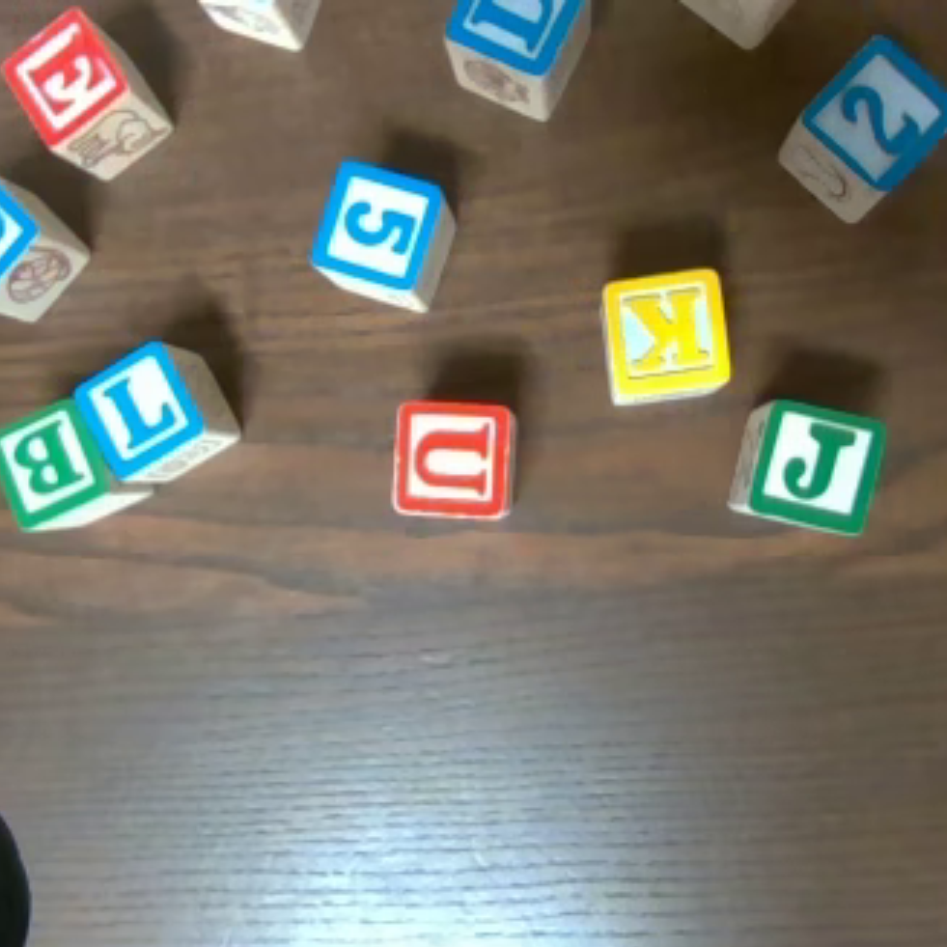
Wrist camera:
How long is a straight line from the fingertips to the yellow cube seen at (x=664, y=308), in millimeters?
181 millimeters.
